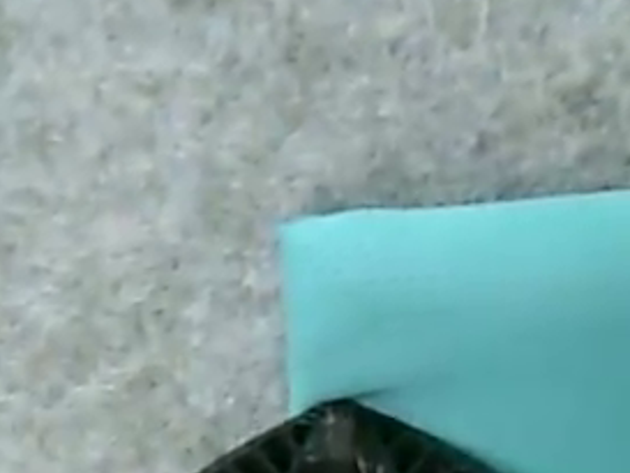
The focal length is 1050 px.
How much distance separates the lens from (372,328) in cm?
11.6

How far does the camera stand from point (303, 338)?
0.389 ft

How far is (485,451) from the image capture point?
11.7cm

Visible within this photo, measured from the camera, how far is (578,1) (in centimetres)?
10.9

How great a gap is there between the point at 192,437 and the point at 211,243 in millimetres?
24

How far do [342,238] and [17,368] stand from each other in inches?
1.63

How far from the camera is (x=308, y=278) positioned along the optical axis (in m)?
0.118

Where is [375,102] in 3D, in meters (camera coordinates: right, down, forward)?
(0.007, -0.015, 0.114)

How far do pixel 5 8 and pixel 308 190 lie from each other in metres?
0.037

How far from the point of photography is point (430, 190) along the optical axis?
0.379ft

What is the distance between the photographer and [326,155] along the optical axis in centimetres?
11.6

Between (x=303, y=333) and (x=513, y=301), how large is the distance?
0.024 m

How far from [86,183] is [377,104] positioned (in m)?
0.033

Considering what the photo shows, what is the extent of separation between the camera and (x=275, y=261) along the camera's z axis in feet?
0.393

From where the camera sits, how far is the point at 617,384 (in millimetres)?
113

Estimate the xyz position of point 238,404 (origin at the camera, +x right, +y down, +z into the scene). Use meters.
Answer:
(-0.009, 0.020, 0.125)

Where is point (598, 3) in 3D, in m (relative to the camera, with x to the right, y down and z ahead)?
(0.030, -0.025, 0.109)
